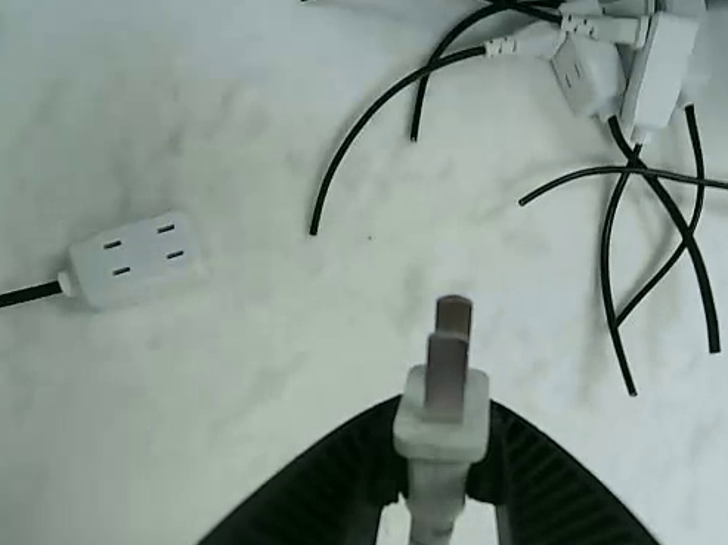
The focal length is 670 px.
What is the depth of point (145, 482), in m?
0.30
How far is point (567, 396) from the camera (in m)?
0.33
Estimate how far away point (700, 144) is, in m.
0.35
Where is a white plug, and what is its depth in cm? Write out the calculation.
Pixel: (445, 399)
Endpoints: (395, 439), (488, 439)
Size in the image = 488 - 395 = 93 px
Physical size ≈ 1.6 cm
Distance from the camera = focal length * physical size / size in the image = 670 * 1.6 / 93 = 11.5 cm
